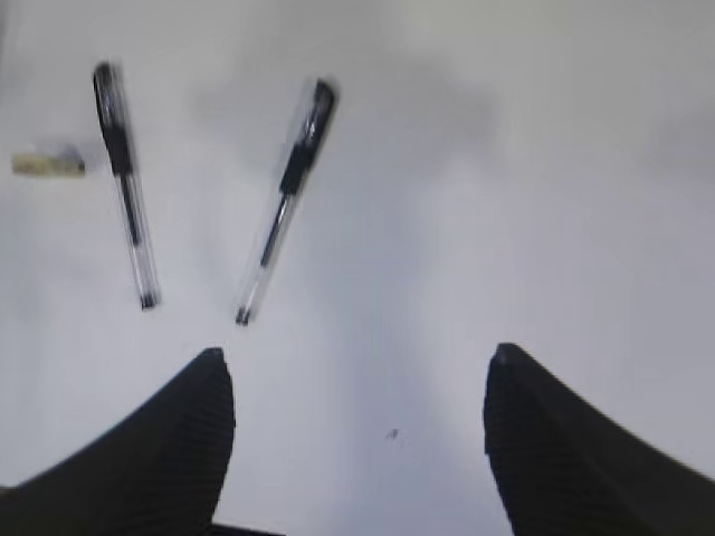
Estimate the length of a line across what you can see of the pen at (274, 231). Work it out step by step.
True size ≈ 14.4 cm
Edges: (241, 324), (329, 84)
Size in pixels = √((329 − 241)² + (324 − 84)²) = 256 px
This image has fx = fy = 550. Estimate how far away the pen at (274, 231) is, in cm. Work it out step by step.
Depth = focal length × true size ÷ size in pixels = 550 × 14.4 ÷ 256 = 30.9 cm
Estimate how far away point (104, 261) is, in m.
0.33
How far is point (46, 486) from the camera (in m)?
0.07
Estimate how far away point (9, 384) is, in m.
0.35
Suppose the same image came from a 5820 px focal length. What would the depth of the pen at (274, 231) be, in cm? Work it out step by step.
Depth = focal length × true size ÷ size in pixels = 5820 × 14.4 ÷ 256 = 327.4 cm
